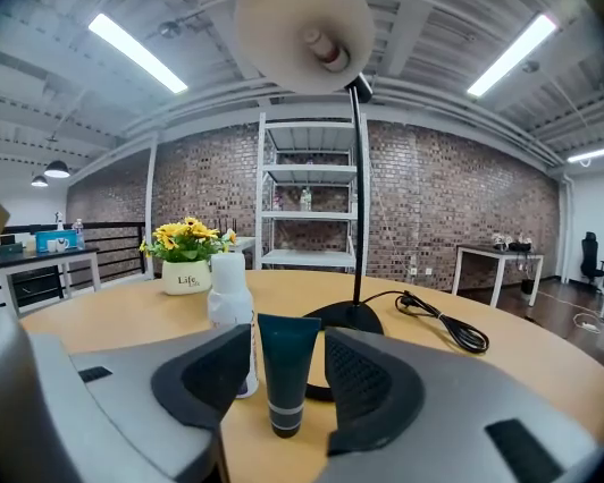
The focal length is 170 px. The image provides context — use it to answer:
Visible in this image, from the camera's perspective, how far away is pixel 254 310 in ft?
1.048

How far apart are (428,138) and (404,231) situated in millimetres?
1439

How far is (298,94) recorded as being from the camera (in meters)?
1.768

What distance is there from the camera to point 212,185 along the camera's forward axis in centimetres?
225.1

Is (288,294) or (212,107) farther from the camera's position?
(212,107)

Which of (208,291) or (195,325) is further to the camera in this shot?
(208,291)

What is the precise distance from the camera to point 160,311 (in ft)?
0.859

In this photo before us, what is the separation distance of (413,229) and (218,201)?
2723 millimetres

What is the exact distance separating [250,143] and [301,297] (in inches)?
96.07

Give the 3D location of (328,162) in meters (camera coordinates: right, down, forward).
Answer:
(0.351, -1.016, 2.090)

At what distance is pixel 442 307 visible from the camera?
1.032 ft

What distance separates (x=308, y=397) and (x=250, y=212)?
2.298 meters

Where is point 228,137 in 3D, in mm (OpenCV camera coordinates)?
(-1062, -1540, 2169)

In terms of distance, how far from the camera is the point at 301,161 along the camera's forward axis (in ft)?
6.939

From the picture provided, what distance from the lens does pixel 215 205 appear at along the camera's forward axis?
89.52 inches

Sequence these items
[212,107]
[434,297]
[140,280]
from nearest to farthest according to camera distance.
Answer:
[434,297], [212,107], [140,280]

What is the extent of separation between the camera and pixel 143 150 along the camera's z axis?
229.8cm

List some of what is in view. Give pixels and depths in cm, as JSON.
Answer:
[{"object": "dark teal tube", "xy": [287, 373], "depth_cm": 9.4}]
